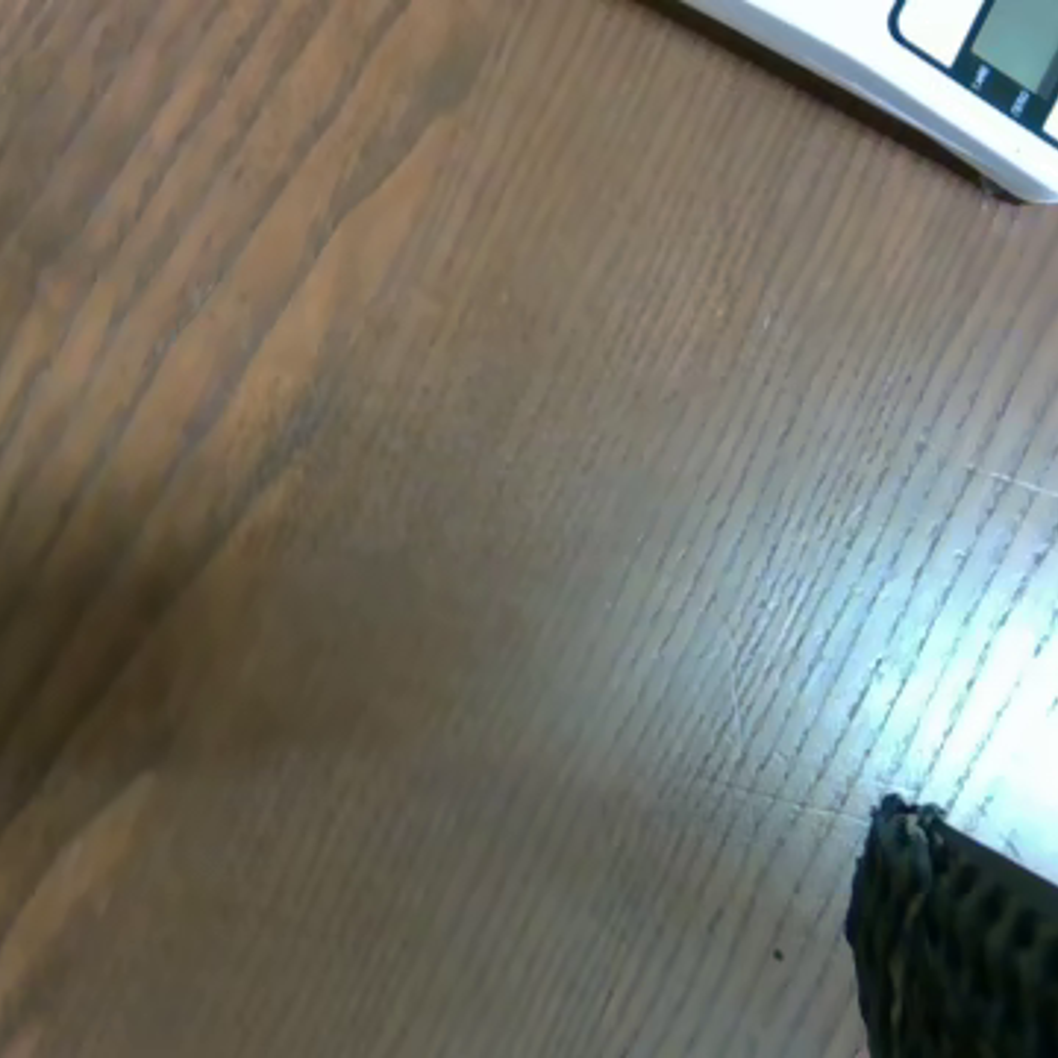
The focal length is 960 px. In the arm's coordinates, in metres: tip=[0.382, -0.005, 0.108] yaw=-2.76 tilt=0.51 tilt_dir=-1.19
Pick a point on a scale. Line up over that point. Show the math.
Scale: at (1021, 77)
Where the gripper would land: (413, 710)
Gap right in the image ~ 0.129 m
Gap up in the image ~ 0.136 m
Image right, in the arm's axes = (cos(yaw), sin(yaw)) = (cos(-2.76), sin(-2.76)) = (-0.928, -0.372)
Image up, in the arm's axes = (-sin(yaw), cos(yaw)) = (0.372, -0.928)
Move = gap right * image right + gap up * image up = 0.129 * (-0.928, -0.372) + 0.136 * (0.372, -0.928) = (-0.069, -0.174) m
Goal = tip + move = (0.382, -0.005) + (-0.069, -0.174) = (0.313, -0.179) m
Distance to move = sqrt((-0.069)**2 + (-0.174)**2) = 0.187 m
Already lined up (within 0.02 m)? 0.187 >= 0.02, so no
